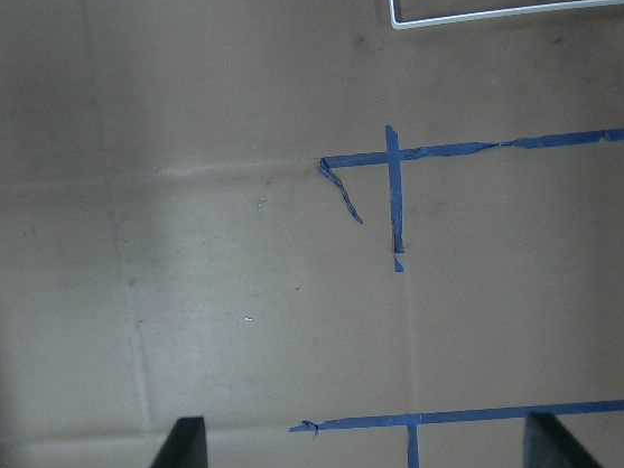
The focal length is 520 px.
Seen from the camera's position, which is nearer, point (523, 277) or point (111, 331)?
point (523, 277)

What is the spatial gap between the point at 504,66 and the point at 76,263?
416 millimetres

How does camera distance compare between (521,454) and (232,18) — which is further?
(521,454)

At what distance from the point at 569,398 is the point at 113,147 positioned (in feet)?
1.53

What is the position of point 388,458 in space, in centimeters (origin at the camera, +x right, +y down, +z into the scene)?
(7.1, 21.1, 48.5)

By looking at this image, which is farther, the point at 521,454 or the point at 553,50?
the point at 521,454

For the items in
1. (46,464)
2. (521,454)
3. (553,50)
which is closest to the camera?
(553,50)

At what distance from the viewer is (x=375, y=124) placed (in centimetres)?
44.9

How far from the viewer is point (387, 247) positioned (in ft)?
1.51

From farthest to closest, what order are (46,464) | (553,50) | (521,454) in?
(46,464), (521,454), (553,50)

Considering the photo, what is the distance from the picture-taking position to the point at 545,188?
17.56 inches

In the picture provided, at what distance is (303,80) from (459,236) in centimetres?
19.3

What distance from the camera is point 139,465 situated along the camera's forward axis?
0.50 m

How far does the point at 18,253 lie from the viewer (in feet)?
1.59

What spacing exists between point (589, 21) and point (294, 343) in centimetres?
37.5

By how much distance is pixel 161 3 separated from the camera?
0.45m

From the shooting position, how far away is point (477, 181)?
44.9 cm

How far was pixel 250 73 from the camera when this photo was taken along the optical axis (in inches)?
17.76

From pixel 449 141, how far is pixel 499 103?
0.05m

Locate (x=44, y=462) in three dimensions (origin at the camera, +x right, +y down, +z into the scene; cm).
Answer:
(-26.1, 22.3, 50.9)

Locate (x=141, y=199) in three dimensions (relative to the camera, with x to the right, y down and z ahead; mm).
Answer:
(-152, -31, 471)

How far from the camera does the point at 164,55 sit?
45.4 cm

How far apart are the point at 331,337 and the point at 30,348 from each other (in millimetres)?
283
